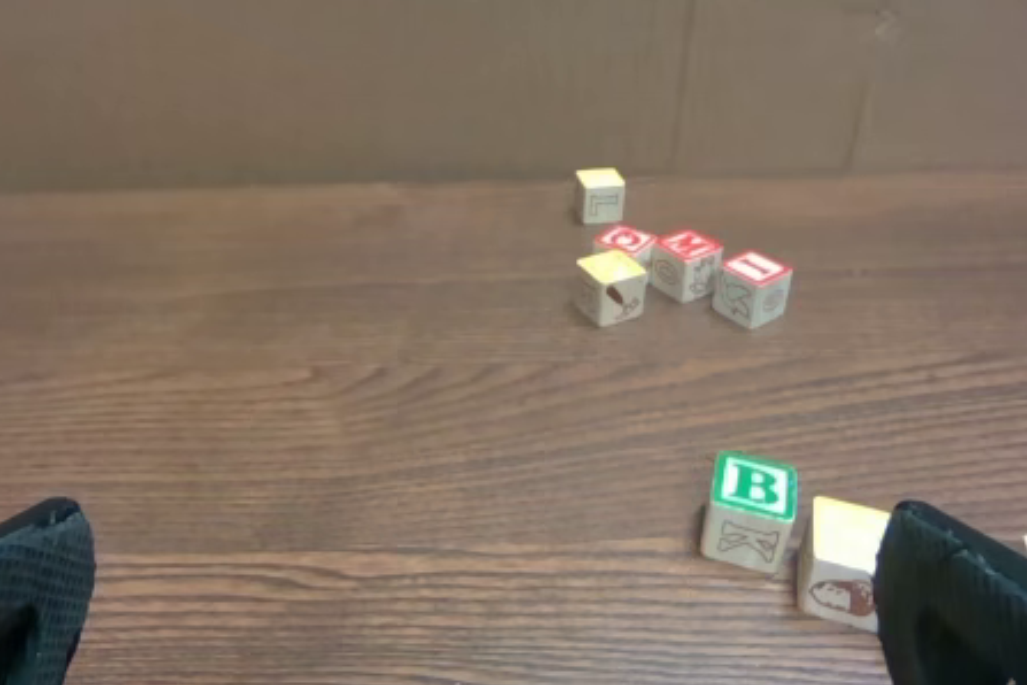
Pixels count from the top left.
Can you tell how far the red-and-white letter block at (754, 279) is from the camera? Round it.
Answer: The camera is 41 centimeters from the red-and-white letter block at (754, 279).
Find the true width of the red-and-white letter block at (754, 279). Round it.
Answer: 4 centimeters, roughly.
